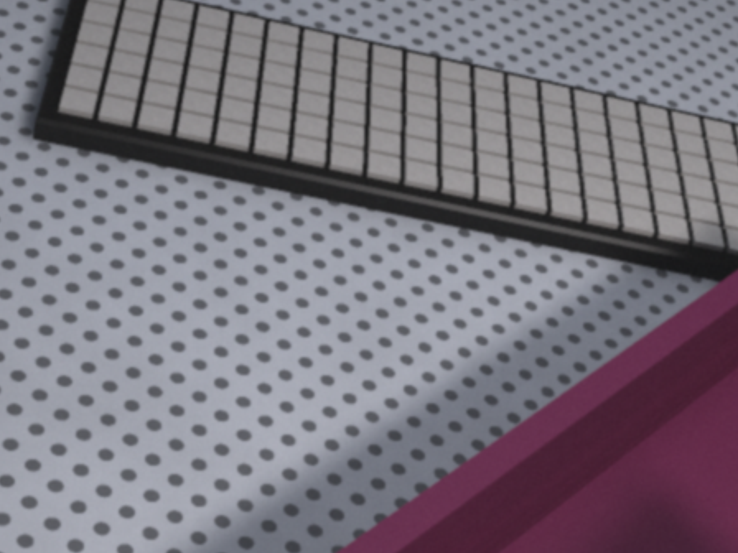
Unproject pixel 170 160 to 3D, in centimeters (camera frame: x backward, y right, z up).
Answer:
(-83.2, -9.6, 5.6)

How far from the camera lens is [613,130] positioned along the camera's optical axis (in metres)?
0.925

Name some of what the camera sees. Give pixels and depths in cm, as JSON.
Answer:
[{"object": "keyboard", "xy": [430, 137], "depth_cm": 88.0}]

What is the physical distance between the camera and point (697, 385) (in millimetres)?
788

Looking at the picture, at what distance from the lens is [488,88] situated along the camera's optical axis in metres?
0.927

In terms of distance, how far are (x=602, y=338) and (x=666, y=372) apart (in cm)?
9.8

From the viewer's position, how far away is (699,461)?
77.4 centimetres

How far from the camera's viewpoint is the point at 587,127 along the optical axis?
0.921 metres

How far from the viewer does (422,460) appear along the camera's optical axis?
2.419 ft

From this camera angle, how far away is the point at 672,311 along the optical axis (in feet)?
2.796

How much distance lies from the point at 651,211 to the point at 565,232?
2.22 inches

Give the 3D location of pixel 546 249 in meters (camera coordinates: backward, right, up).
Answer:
(-0.864, 0.089, 0.014)

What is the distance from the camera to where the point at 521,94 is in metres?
0.929
